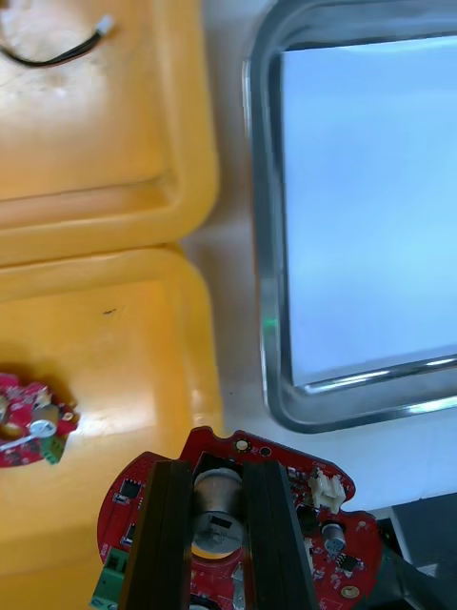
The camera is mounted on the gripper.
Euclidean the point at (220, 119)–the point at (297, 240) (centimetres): 8
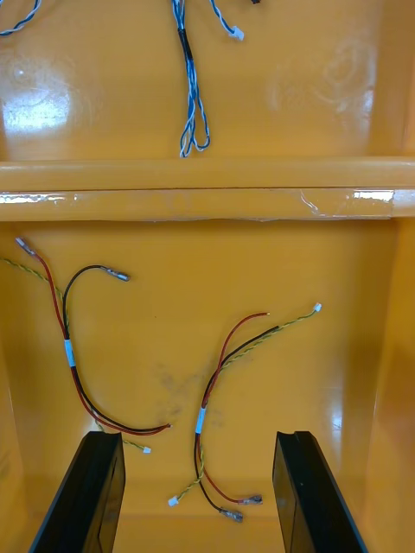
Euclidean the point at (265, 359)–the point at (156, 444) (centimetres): 12
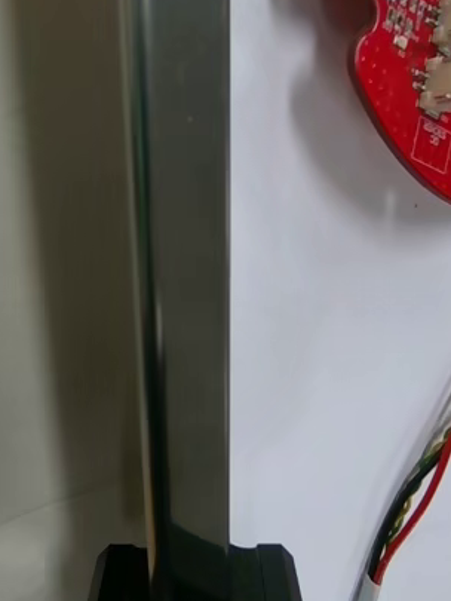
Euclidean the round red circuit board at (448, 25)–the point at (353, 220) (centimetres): 4
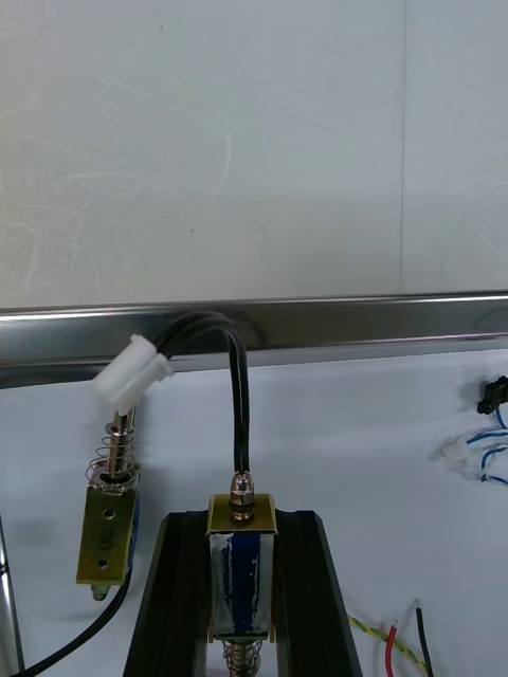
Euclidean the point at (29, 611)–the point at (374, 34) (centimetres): 21
